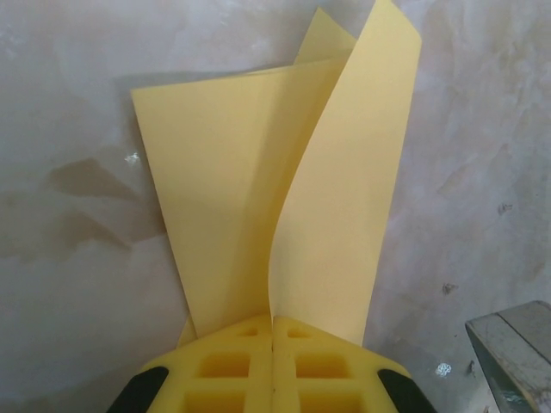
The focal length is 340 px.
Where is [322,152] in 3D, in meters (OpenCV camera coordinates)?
(0.015, -0.016, 0.096)

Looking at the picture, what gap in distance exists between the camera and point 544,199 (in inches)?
7.36

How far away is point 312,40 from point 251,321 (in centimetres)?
7.5

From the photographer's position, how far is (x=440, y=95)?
0.12m

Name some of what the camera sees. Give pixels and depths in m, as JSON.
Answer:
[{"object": "folded paper", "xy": [241, 199], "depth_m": 0.085}]

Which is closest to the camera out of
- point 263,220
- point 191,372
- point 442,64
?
point 191,372

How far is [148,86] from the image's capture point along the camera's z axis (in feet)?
0.23

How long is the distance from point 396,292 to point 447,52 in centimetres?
9.0

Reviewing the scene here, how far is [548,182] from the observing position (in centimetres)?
18.7

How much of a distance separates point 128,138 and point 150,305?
0.04 meters

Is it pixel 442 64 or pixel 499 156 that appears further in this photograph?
pixel 499 156

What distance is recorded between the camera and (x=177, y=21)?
0.07 metres

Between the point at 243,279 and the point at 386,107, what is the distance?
0.223 ft

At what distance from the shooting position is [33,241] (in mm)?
63

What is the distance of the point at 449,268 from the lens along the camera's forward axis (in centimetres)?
14.3

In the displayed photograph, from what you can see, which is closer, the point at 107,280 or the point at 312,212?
the point at 107,280

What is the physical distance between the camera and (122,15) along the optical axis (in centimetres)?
6.6

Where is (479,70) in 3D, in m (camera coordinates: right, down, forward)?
(0.085, -0.057, 0.136)
